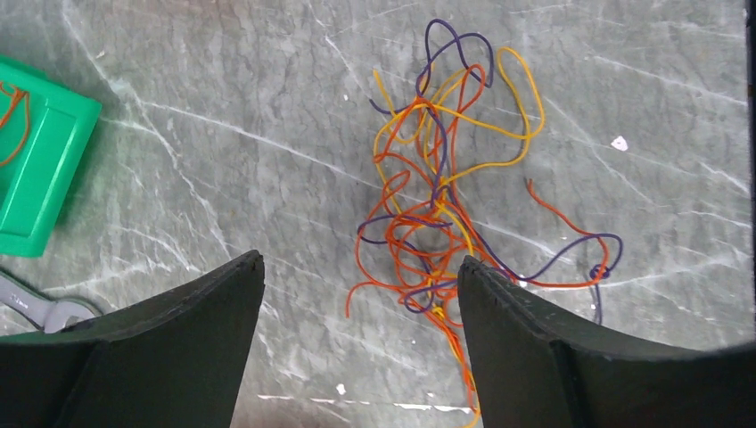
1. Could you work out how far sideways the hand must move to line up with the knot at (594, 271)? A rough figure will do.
6 in to the right
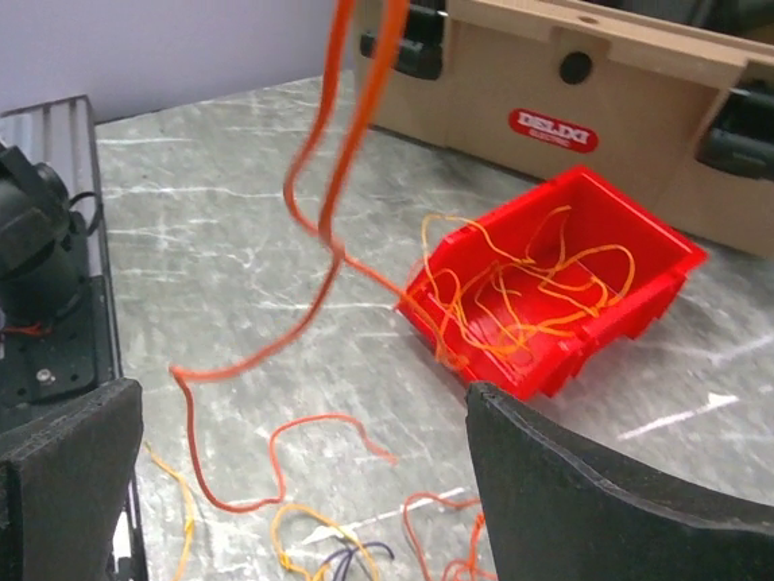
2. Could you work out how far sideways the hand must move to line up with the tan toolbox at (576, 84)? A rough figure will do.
8 in to the right
